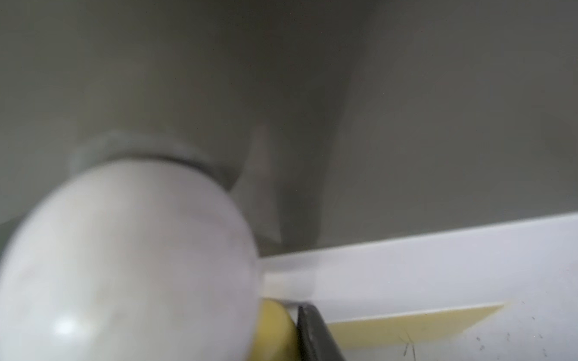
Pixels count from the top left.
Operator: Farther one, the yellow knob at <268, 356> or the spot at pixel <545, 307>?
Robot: the spot at pixel <545, 307>
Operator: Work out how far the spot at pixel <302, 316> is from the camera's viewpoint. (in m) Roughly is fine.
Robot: about 0.09m
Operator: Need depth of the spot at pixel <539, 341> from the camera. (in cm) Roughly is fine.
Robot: about 18cm
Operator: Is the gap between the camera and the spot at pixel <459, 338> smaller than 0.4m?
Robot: yep
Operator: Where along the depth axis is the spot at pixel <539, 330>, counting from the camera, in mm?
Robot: about 185mm
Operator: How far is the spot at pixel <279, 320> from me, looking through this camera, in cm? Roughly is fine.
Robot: about 9cm
